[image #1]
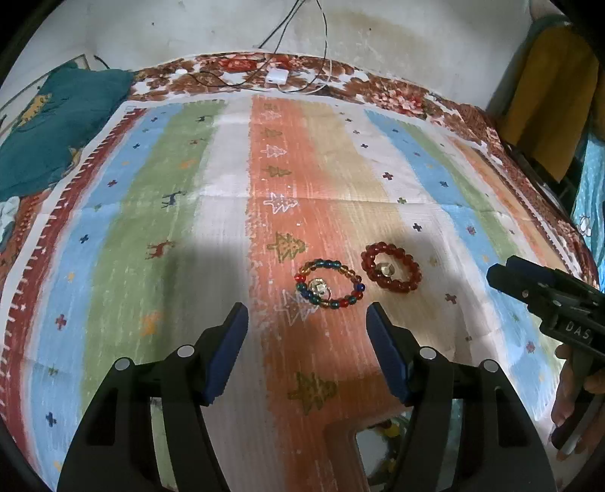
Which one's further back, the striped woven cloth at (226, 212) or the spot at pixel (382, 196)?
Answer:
spot at pixel (382, 196)
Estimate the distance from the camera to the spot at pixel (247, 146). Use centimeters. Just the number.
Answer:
35.8
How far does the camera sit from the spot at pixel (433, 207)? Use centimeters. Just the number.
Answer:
35.0
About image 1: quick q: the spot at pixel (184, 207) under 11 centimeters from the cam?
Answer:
nope
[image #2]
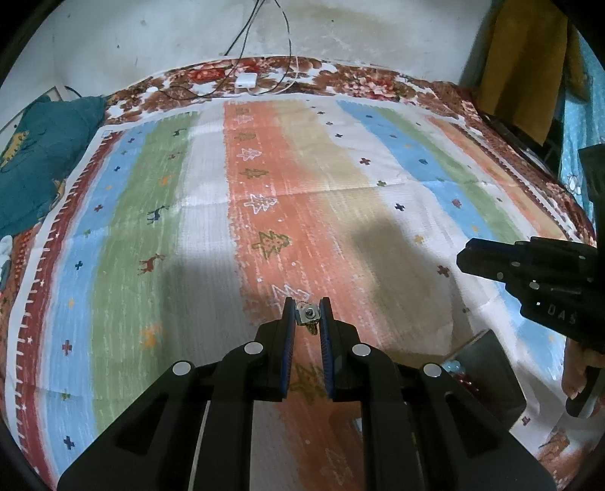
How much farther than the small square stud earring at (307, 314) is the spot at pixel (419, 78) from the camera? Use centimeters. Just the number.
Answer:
71.6
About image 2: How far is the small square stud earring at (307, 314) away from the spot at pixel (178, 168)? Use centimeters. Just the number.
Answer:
34.0
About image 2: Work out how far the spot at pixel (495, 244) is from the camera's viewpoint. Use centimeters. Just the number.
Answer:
13.6
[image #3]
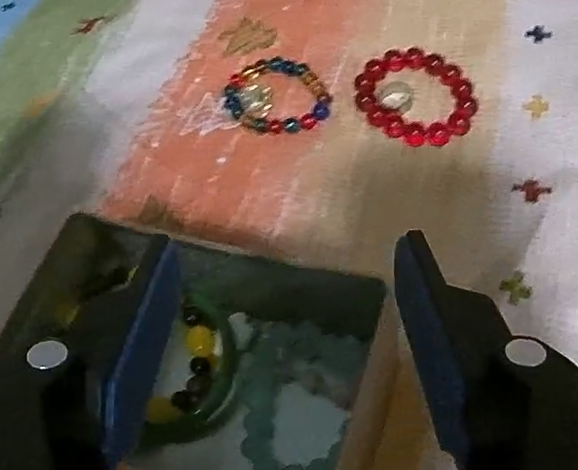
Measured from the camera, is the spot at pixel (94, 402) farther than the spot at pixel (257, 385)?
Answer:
nope
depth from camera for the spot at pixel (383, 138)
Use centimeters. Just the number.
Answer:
29.5
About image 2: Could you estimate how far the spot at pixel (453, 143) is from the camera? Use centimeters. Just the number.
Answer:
54.8
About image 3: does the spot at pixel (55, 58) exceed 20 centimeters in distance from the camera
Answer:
yep
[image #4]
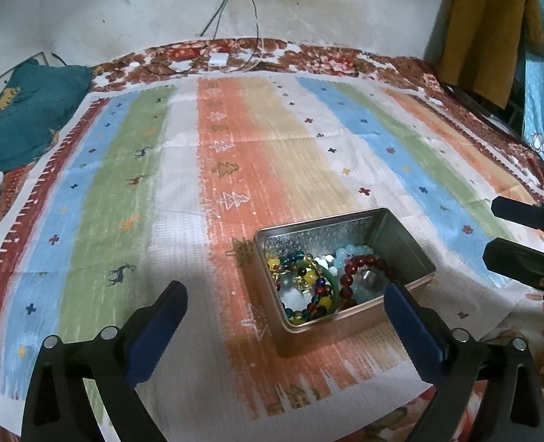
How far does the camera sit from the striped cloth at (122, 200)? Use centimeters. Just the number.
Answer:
29.8
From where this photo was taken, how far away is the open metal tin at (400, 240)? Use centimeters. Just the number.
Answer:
21.6
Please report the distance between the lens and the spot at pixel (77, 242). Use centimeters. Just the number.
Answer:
24.3
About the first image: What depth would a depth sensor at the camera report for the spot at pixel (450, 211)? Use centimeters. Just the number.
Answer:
35.7
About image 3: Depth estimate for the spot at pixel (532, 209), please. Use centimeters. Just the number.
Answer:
25.4
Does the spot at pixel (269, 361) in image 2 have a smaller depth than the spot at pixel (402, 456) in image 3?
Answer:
yep
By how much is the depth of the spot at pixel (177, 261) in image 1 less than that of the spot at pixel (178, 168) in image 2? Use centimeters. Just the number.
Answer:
11.2
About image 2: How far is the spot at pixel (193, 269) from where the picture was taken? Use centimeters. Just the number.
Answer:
22.2
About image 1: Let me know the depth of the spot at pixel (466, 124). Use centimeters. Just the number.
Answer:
76.1
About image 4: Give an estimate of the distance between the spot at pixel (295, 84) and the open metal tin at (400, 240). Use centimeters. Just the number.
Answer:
63.3
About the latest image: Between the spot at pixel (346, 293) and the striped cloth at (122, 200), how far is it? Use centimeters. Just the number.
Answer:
30.9
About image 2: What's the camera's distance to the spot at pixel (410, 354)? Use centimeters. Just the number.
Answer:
19.2
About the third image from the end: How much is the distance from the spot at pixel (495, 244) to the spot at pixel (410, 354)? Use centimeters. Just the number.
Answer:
12.8
